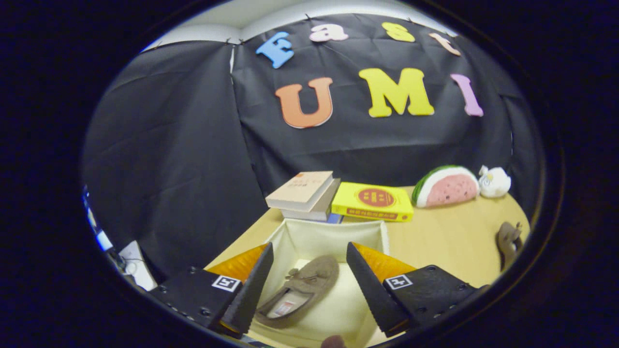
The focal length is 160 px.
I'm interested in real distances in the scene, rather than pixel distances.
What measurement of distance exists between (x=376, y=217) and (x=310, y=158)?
1.777 feet

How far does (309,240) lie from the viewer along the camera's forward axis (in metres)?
0.289

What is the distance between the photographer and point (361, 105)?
2.218 feet

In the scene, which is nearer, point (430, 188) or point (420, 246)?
point (420, 246)

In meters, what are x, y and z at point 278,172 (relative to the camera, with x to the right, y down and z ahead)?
(-0.223, -0.027, 0.971)

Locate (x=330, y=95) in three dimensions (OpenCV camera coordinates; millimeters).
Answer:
(83, -484, 704)

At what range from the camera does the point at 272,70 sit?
0.714 meters

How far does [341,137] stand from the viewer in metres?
0.771

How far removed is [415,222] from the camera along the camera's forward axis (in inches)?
15.75

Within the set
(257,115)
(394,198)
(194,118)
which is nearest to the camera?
(394,198)

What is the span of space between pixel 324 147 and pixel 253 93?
0.591 metres

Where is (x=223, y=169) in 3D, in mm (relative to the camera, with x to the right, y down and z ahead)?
(-542, -49, 821)

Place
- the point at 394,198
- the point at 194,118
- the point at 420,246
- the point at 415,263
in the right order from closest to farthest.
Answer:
the point at 415,263
the point at 420,246
the point at 394,198
the point at 194,118

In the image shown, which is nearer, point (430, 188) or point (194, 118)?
point (430, 188)

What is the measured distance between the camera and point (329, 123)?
0.764 metres

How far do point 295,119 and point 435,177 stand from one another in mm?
753

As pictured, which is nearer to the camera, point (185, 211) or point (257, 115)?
point (185, 211)

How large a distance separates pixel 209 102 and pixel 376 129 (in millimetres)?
962

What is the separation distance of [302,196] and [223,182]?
59.2cm

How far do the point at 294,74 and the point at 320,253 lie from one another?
37.69 inches

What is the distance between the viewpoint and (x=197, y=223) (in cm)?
67.2

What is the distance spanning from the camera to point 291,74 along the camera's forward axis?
2.309ft

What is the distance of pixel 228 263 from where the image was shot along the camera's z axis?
9.0 centimetres
